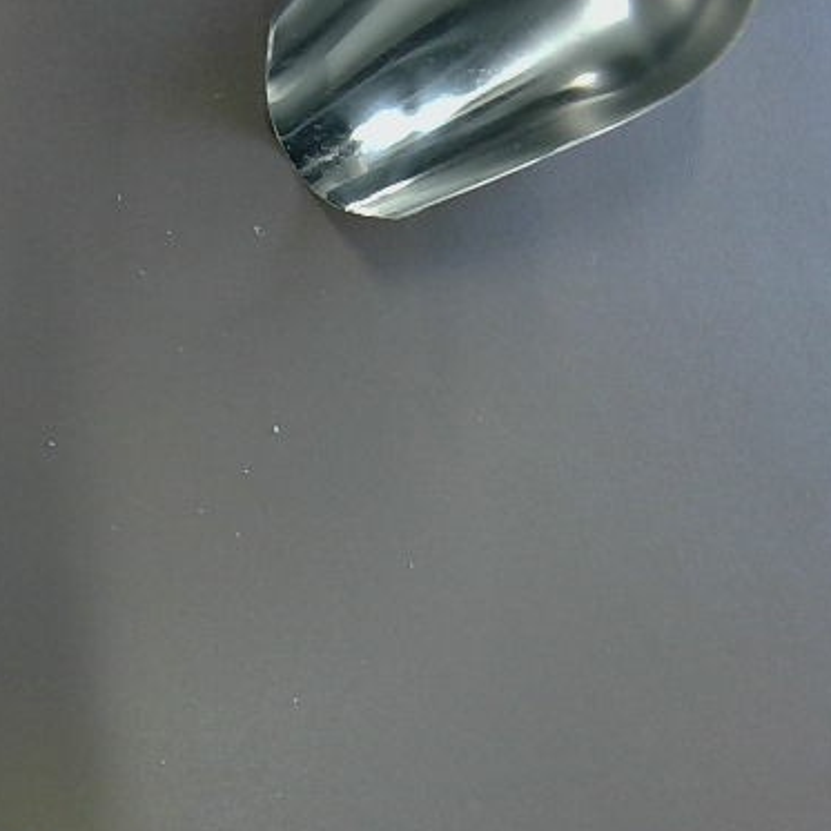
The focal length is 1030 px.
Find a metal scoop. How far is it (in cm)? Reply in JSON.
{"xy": [486, 30], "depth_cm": 30.0}
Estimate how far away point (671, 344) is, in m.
0.332
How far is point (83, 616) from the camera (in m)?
0.327
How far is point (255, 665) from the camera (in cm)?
33.0
